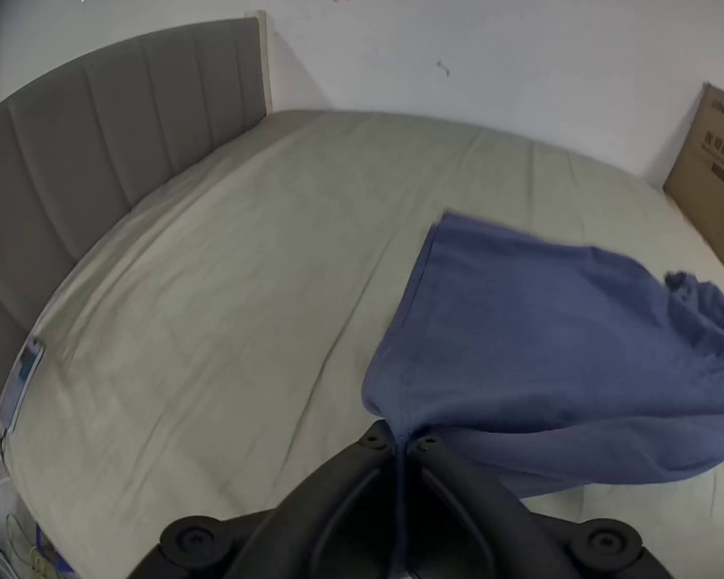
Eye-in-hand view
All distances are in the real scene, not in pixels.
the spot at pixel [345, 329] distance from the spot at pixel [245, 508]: 18.2 centimeters.
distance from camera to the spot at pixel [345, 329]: 27.9 centimeters.
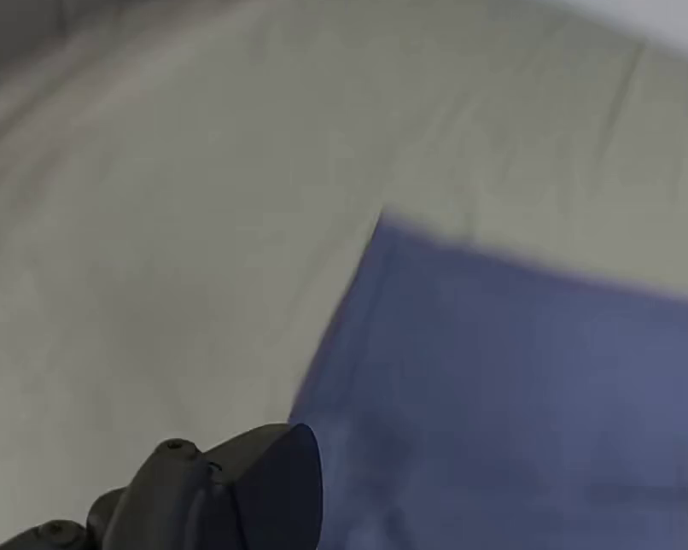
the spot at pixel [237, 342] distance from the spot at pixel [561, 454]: 22.9 centimeters.
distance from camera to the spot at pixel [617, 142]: 51.8 centimeters.
